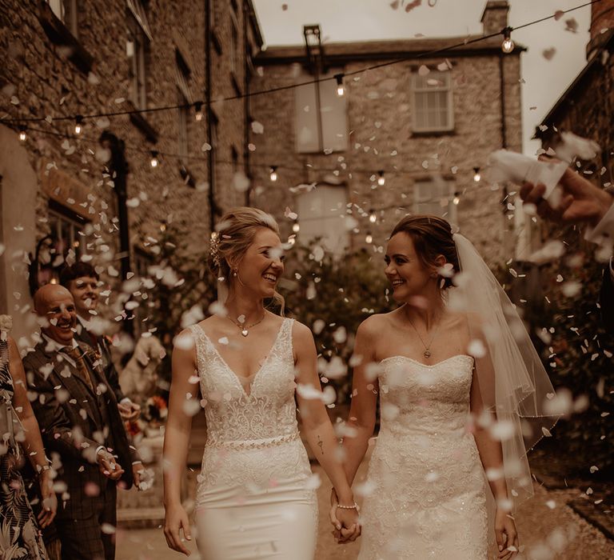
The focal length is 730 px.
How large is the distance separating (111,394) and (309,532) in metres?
1.72

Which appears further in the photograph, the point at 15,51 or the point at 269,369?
the point at 15,51

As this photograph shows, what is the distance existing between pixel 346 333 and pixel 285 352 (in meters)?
7.29

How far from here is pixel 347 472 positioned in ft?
10.8

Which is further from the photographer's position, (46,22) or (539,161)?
(46,22)

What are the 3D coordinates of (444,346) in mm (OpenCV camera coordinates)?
(624, 300, 3330)

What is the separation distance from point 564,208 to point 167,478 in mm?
1937

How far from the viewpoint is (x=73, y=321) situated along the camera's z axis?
4.16 metres

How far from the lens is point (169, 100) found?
11016 millimetres

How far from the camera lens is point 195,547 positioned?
213 inches

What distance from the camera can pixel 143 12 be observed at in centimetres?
998

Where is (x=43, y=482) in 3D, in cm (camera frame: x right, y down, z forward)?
(-130, 100, 362)

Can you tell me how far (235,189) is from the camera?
17156 mm

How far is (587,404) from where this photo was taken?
6.68 metres

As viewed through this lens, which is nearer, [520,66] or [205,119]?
[205,119]

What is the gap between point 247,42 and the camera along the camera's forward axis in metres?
19.3

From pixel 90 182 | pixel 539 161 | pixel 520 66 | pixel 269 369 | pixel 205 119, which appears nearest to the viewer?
pixel 539 161

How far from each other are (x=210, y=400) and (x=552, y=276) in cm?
779

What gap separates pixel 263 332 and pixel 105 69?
5.64 m

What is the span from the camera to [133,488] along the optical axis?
247 inches

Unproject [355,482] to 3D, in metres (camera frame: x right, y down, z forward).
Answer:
(0.49, 2.02, 7.33)

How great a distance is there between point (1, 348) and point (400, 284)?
1915mm

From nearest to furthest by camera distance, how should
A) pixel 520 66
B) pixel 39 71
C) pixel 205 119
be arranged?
1. pixel 39 71
2. pixel 205 119
3. pixel 520 66
